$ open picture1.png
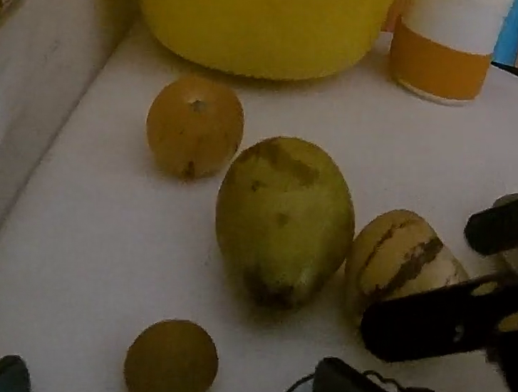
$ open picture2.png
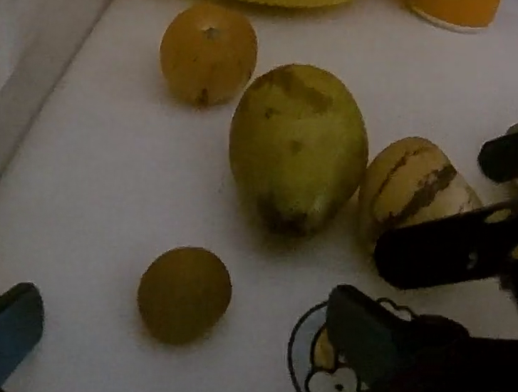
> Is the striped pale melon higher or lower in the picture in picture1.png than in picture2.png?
lower
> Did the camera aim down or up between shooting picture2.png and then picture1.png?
up
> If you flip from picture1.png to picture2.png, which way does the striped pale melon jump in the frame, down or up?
up
